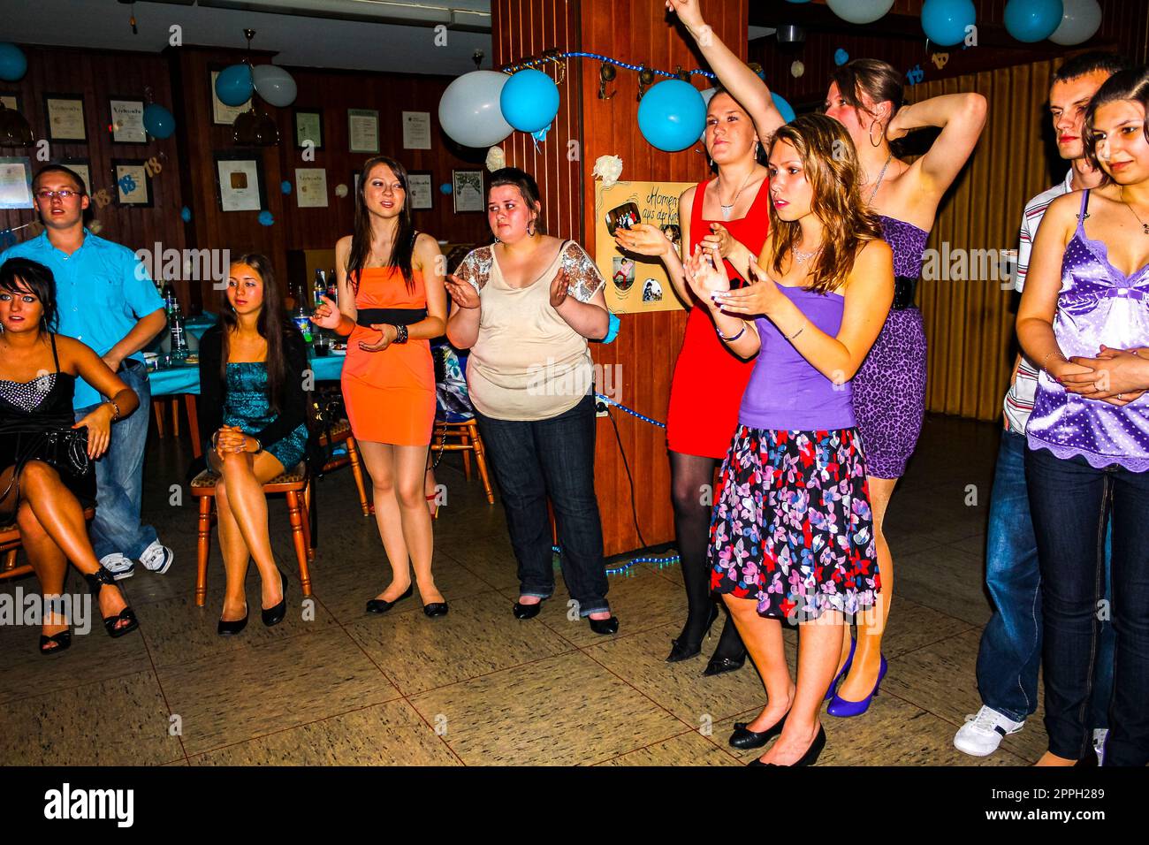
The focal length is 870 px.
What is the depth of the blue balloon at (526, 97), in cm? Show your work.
Endpoints: (529, 69), (529, 133)
True size: about 24.5 cm
Size in the image = 133 - 69 = 64 px
Depth = focal length * true size / size in the image = 870 * 24.5 / 64 = 333.0 cm
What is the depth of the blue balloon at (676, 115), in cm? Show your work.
Endpoints: (670, 79), (670, 152)
True size: about 28.4 cm
Size in the image = 152 - 79 = 73 px
Depth = focal length * true size / size in the image = 870 * 28.4 / 73 = 338.5 cm
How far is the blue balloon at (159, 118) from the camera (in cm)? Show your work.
Endpoints: (159, 103), (159, 139)
True size: about 31.3 cm
Size in the image = 139 - 103 = 36 px
Depth = focal length * true size / size in the image = 870 * 31.3 / 36 = 756.4 cm
